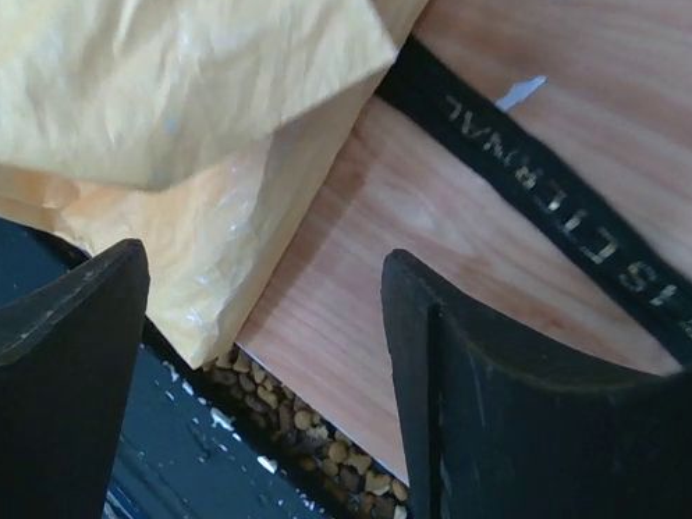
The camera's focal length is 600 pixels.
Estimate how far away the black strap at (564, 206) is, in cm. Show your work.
Real span ≈ 1.6 cm
Opposite edges: (543, 231), (585, 183)
Span in the image = √((585 - 543)² + (231 - 183)²) = 64 px
Depth = focal length · real span / span in the image = 600 · 1.6 / 64 = 15.0 cm
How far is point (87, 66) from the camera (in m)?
0.121
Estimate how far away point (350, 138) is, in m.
0.193
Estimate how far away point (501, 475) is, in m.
0.064
